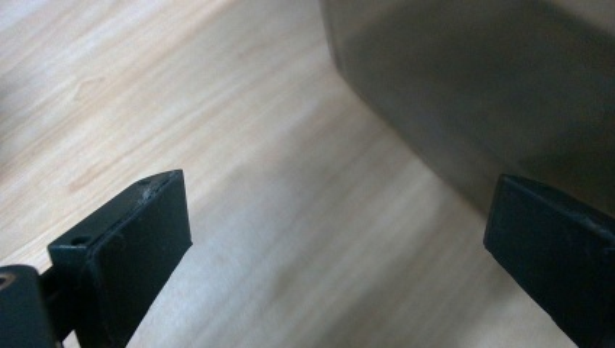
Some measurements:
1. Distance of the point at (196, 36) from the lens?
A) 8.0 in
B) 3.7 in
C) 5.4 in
A
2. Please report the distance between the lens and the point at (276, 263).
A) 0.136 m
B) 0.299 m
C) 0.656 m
A
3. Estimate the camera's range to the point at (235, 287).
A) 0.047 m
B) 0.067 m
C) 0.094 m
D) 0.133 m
D
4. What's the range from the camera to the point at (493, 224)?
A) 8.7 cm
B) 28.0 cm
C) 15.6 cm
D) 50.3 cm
A
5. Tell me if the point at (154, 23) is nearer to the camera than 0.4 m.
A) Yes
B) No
A
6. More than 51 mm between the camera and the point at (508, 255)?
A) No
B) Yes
B
